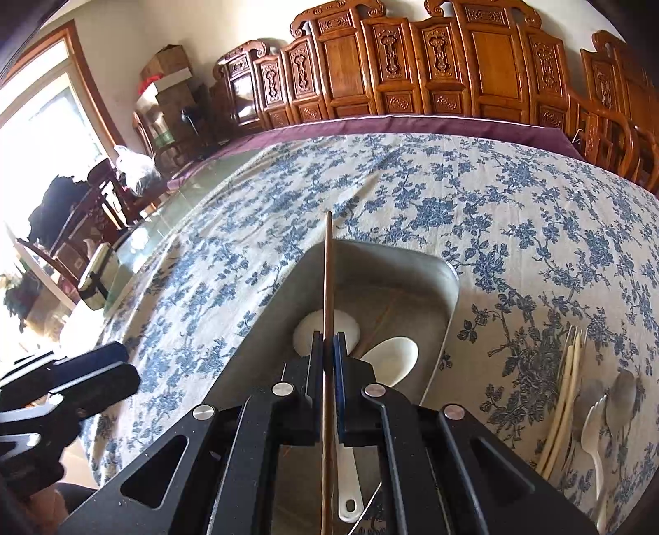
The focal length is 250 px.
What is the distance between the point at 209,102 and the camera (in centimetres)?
138.7

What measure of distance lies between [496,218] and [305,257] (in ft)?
0.737

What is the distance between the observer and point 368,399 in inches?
2.94

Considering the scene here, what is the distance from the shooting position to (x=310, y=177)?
42.1 centimetres

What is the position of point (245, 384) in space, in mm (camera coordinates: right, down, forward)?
(-61, 79, 168)

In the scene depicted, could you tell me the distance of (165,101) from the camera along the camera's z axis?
115.0 cm

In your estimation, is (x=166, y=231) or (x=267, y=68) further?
(x=267, y=68)

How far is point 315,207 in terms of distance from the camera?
1.145 ft

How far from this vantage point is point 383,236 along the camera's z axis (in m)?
0.273

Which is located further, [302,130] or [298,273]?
[302,130]

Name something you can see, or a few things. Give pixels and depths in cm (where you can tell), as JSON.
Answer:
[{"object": "small lidded box", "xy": [99, 280]}, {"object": "metal tray", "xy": [451, 284], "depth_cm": 15.9}, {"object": "white fork", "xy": [592, 427]}]

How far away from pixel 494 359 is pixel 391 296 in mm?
103

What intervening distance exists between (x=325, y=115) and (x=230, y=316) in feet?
4.053

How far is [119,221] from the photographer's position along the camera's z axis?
1099 mm

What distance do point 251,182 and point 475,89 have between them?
0.978 meters

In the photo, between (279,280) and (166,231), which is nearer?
(279,280)

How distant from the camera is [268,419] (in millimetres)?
63

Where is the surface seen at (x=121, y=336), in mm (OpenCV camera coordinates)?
(-325, 92, 293)
